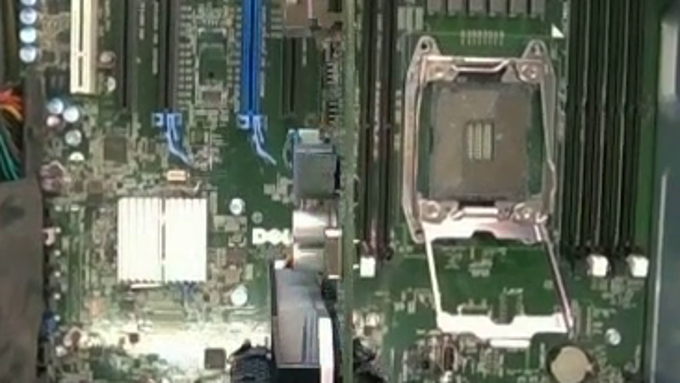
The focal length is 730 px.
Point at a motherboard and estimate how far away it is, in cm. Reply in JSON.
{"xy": [504, 47], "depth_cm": 36.7}
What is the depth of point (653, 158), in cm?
37.0
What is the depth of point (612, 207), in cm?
36.9
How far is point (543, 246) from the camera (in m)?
0.370
